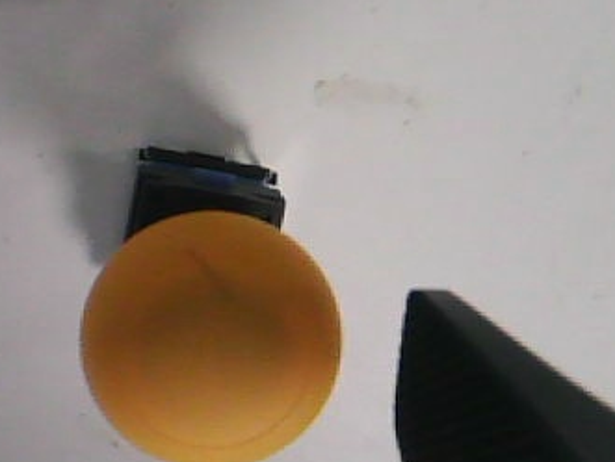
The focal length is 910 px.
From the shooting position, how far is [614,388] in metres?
0.23

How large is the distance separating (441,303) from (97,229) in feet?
0.36

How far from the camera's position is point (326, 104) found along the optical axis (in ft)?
0.67

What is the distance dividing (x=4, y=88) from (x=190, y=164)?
0.153ft

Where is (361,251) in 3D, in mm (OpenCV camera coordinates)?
(12, 4, 214)

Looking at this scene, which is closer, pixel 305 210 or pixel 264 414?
pixel 264 414

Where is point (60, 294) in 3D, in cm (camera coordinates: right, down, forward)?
(-5.6, 1.5, 20.5)

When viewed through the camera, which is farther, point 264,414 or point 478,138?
point 478,138

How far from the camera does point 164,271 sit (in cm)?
13.0

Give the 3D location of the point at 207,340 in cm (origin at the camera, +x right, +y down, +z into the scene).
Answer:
(-1.4, 1.6, 13.2)

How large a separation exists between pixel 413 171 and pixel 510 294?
3.7 centimetres

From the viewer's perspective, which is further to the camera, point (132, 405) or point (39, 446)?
point (39, 446)

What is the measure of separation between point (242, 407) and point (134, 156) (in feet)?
0.27

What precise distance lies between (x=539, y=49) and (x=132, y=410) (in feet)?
0.42

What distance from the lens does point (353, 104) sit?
20.6cm

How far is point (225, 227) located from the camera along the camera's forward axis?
133 mm

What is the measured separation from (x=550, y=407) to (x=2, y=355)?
0.486 ft

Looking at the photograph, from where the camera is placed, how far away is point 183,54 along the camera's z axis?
0.645 ft

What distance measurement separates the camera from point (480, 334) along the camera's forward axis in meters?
0.11

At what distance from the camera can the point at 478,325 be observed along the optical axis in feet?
0.35

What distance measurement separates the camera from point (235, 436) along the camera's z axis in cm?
13.6
